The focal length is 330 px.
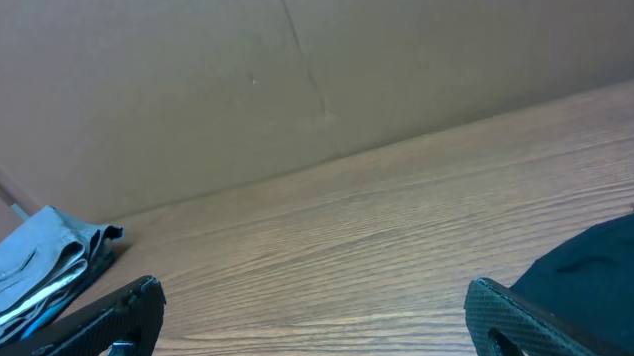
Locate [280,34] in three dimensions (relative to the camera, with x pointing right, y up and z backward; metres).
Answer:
(-0.060, 0.238, -0.534)

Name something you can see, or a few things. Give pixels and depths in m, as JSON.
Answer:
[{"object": "trousers", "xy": [47, 262], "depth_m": 0.530}, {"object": "black shirt", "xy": [588, 272], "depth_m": 0.256}]

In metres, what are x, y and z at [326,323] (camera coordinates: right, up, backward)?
(0.009, -0.142, -0.318)

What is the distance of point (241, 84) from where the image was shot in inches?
23.12

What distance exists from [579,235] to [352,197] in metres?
0.281

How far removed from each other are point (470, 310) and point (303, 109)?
53.9 cm

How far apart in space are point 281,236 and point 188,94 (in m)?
0.335

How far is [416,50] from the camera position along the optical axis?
0.528m

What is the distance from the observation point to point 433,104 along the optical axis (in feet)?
1.883

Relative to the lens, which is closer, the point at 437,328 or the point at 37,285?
the point at 437,328

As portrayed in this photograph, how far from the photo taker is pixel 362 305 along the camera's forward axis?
1.051 ft

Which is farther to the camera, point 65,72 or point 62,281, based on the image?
point 65,72

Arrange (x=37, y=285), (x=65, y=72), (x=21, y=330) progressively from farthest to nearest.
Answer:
(x=65, y=72) → (x=37, y=285) → (x=21, y=330)

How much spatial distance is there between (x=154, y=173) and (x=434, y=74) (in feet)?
2.016

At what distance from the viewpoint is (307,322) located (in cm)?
32.7

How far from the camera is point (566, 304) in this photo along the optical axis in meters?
0.243

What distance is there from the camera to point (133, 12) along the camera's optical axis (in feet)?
1.760

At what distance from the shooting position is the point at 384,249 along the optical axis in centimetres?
37.9
